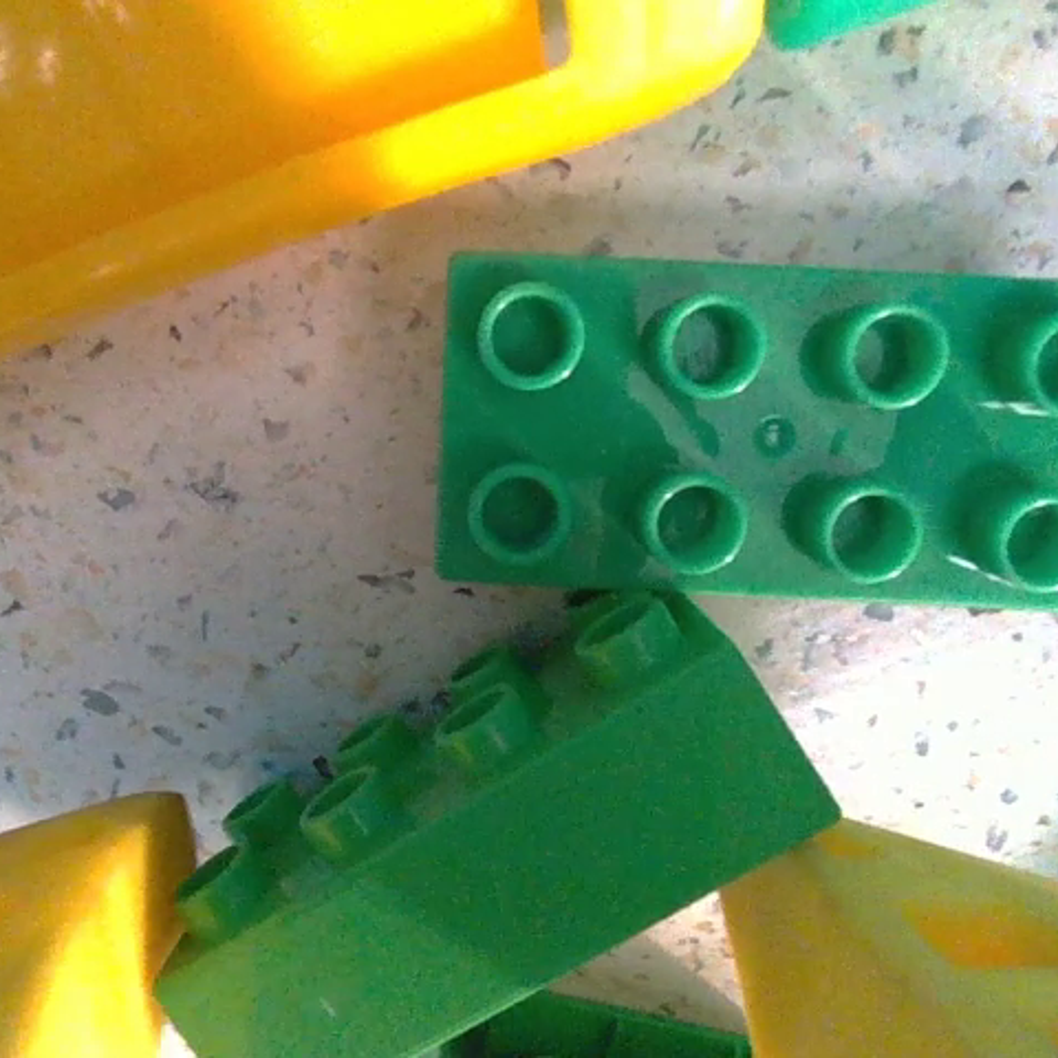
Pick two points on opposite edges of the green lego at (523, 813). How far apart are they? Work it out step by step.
Physical size ~ 6.3 cm
Edge pixels: (168, 1014), (757, 681)
Size in the image = sqrt((757 - 168)**2 + (1014 - 681)**2) = 677 px
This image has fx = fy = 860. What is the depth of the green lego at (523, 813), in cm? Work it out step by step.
Distance from the camera = focal length * physical size / size in the image = 860 * 6.3 / 677 = 8.0 cm
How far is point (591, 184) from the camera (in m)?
0.096
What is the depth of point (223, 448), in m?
0.102
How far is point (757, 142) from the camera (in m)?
0.094
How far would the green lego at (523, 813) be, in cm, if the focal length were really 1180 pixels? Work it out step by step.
Distance from the camera = focal length * physical size / size in the image = 1180 * 6.3 / 677 = 11.0 cm
